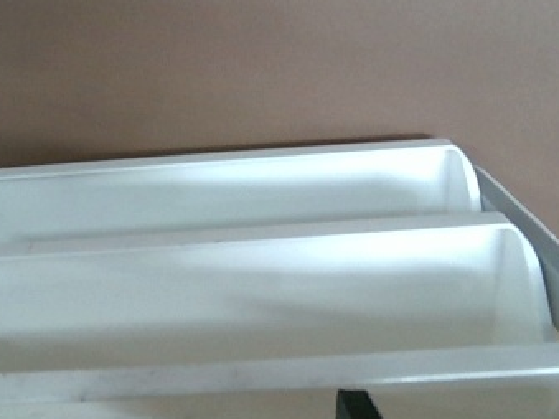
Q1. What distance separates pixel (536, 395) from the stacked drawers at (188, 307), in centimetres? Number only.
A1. 12.2

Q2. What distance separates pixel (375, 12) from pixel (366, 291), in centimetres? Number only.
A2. 12.6

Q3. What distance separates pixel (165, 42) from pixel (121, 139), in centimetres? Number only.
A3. 5.3

